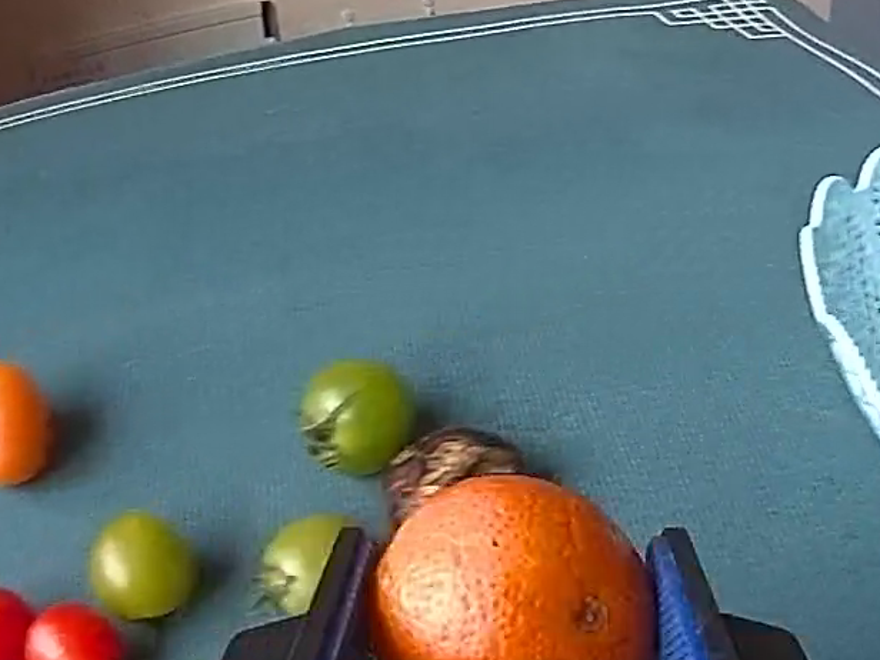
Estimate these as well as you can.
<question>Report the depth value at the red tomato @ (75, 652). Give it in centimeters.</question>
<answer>19.6 centimeters</answer>
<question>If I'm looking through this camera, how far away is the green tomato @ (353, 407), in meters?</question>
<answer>0.251 meters</answer>
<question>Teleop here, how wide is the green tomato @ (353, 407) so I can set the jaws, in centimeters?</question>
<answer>3.4 centimeters</answer>
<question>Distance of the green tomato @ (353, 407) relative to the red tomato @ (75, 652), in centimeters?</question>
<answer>10.5 centimeters</answer>
